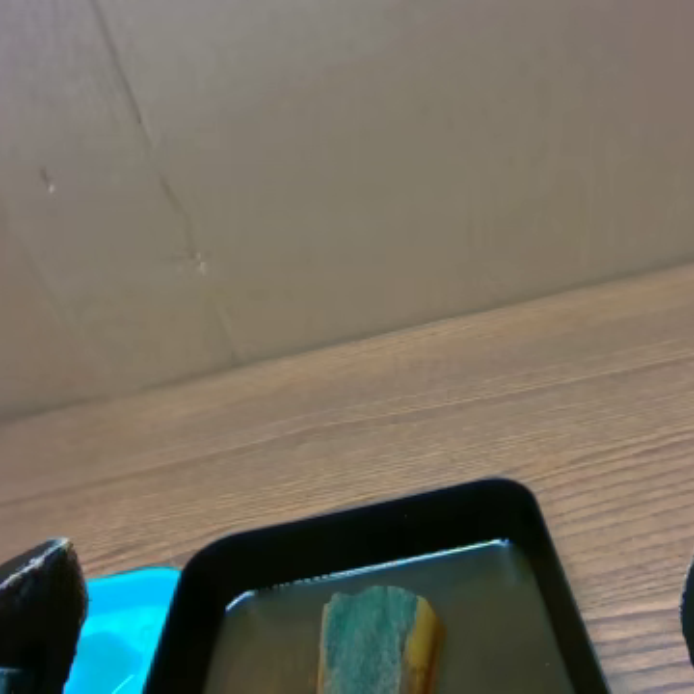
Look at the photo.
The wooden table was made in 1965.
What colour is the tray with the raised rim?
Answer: Black
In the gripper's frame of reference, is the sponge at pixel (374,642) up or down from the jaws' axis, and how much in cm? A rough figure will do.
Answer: Down 16 cm
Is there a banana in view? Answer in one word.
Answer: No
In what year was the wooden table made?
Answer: 1965
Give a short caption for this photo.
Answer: A worn sponge in a tray
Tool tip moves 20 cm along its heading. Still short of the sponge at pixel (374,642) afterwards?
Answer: No
